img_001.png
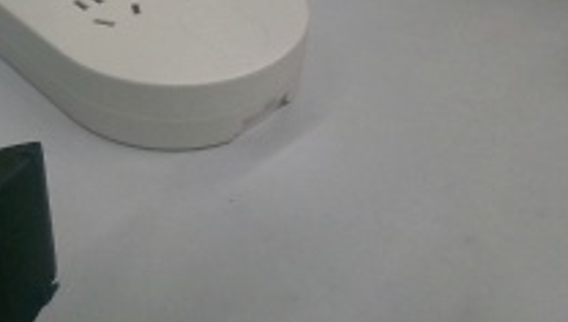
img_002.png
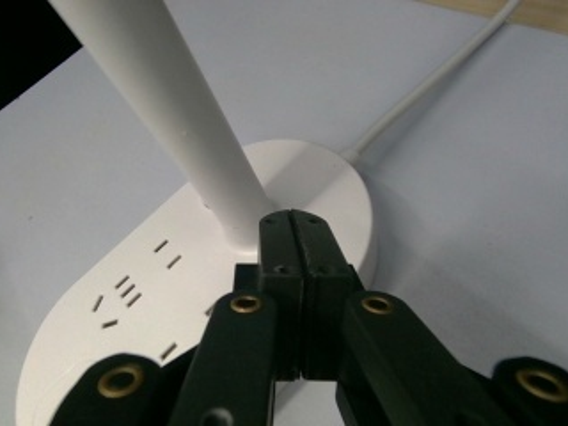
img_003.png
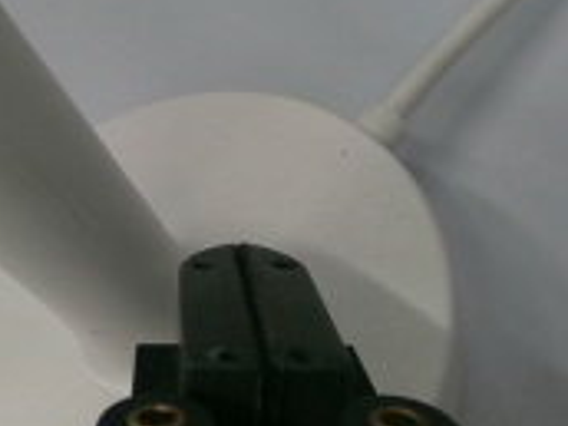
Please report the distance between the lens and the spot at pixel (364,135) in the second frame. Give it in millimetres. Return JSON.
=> {"estimate_mm": 207}
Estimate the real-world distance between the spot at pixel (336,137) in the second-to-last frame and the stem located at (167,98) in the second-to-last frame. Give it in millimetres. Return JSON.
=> {"estimate_mm": 140}
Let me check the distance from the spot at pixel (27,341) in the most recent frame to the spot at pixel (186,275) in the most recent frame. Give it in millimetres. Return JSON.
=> {"estimate_mm": 53}
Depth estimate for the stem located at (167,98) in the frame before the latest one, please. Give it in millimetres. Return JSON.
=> {"estimate_mm": 99}
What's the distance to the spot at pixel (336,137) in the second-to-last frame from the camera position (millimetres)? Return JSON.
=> {"estimate_mm": 225}
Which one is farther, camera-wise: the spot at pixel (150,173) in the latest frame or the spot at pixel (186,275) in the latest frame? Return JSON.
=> {"estimate": "spot at pixel (150,173) in the latest frame"}
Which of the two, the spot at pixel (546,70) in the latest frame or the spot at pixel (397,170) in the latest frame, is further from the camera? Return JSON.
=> {"estimate": "spot at pixel (546,70) in the latest frame"}
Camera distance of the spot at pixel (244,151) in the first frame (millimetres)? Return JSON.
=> {"estimate_mm": 210}
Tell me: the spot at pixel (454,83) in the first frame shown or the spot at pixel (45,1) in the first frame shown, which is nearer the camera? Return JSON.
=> {"estimate": "spot at pixel (45,1) in the first frame shown"}
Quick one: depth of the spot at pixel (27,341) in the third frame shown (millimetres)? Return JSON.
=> {"estimate_mm": 129}
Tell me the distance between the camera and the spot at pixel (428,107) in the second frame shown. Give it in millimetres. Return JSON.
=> {"estimate_mm": 218}
